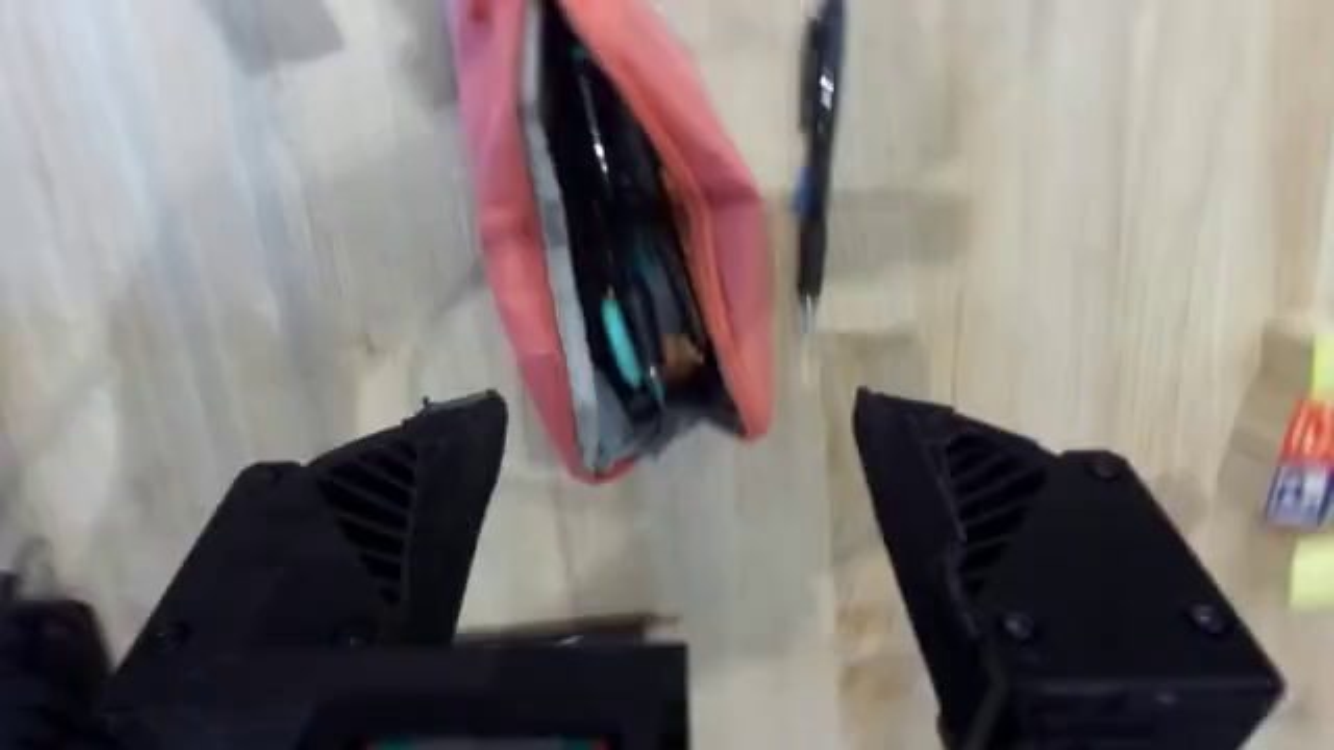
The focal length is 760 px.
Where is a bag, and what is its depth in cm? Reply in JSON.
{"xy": [618, 196], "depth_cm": 30.7}
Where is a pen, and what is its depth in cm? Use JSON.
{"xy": [822, 55], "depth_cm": 31.9}
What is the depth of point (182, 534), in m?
0.383
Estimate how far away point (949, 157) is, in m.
0.337
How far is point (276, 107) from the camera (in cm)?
33.1
